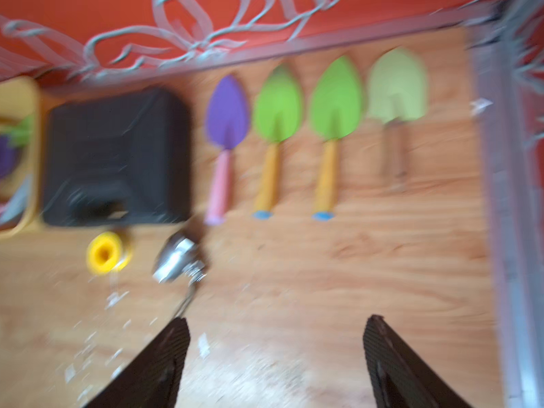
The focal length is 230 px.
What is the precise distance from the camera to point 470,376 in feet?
0.869

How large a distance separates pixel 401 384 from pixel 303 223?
0.846 ft

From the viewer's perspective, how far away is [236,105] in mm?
363

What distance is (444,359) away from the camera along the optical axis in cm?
27.2

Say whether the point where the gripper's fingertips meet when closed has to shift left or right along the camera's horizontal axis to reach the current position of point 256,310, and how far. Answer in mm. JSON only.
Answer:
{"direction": "left", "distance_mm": 25}

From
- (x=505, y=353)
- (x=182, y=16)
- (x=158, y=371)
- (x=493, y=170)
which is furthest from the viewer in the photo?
(x=182, y=16)

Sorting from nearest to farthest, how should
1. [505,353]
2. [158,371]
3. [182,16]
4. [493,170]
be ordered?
[158,371]
[505,353]
[493,170]
[182,16]

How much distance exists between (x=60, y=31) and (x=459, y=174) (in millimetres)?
638

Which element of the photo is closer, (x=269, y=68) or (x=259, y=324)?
(x=259, y=324)

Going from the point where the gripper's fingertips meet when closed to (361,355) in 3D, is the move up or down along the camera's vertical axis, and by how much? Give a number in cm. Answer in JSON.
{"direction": "down", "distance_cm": 13.2}

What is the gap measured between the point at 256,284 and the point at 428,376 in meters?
0.287

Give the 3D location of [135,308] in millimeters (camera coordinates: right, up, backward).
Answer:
(-222, -159, -381)

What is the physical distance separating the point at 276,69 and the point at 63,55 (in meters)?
0.400

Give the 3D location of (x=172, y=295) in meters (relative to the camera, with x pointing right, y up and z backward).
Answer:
(-0.157, -0.135, -0.367)

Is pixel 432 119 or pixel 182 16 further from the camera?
pixel 182 16

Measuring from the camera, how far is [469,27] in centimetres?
30.4

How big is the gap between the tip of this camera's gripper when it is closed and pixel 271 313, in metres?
0.249

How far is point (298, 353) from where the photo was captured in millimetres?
312

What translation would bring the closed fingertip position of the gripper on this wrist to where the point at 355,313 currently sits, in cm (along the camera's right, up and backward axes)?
(10.7, -8.4, -20.3)

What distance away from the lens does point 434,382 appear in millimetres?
62

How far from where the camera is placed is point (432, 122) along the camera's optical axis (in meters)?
0.297

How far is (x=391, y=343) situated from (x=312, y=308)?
0.828 ft

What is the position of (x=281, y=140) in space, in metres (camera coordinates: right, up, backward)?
(0.014, 0.089, -0.342)

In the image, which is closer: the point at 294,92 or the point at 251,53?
the point at 294,92

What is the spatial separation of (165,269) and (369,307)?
0.283 metres

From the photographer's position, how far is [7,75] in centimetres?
47.2

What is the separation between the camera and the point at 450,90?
0.295m
